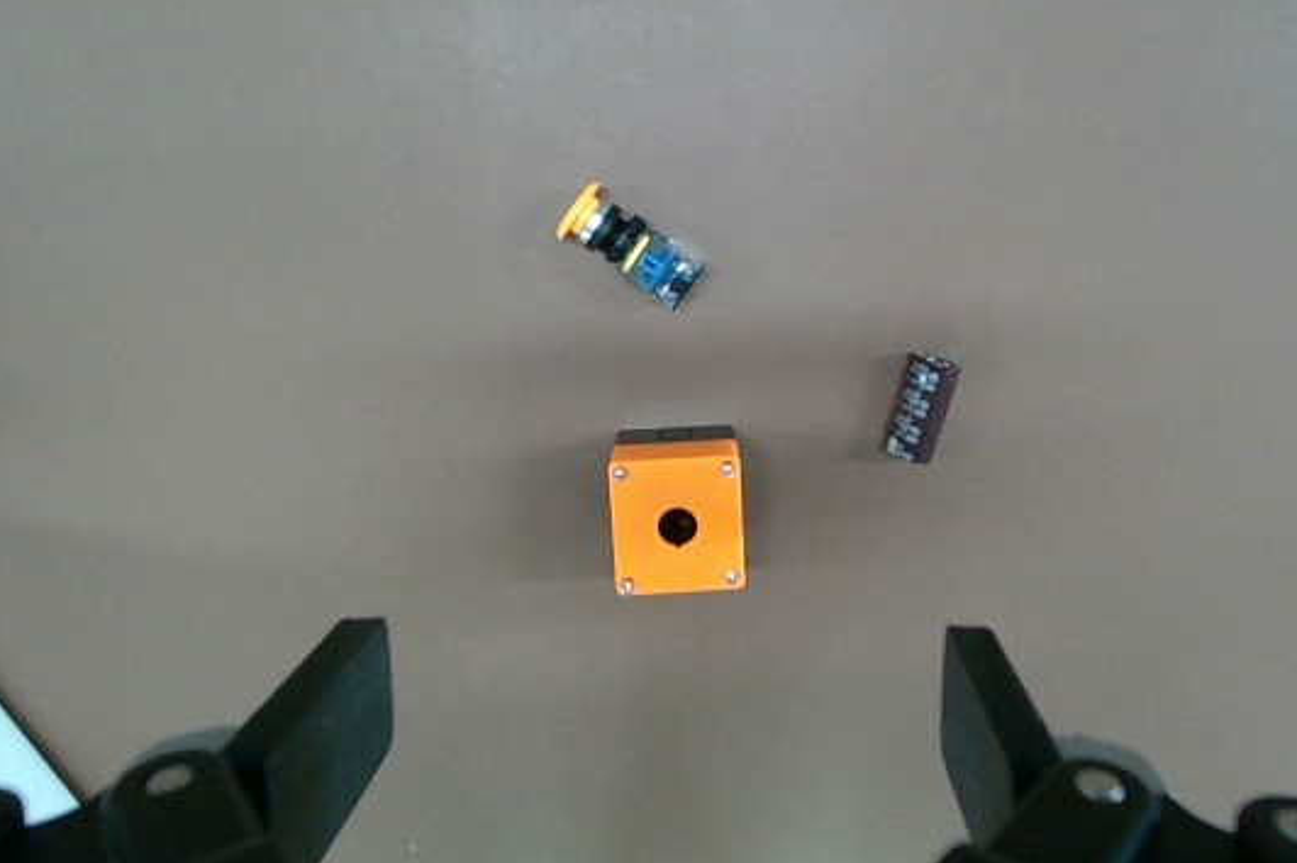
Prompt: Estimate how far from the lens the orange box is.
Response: 51.5 cm

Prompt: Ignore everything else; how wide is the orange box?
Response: 7.1 cm

